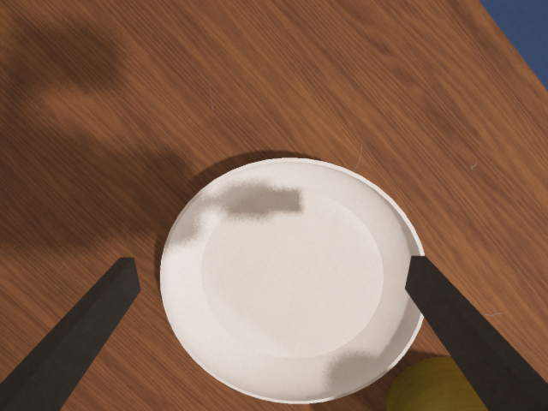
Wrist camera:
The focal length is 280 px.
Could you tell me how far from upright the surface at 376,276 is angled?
90°
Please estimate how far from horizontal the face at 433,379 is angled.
90°
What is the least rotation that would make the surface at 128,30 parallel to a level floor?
0°
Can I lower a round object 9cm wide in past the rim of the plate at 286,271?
Yes
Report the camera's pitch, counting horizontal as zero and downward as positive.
77°
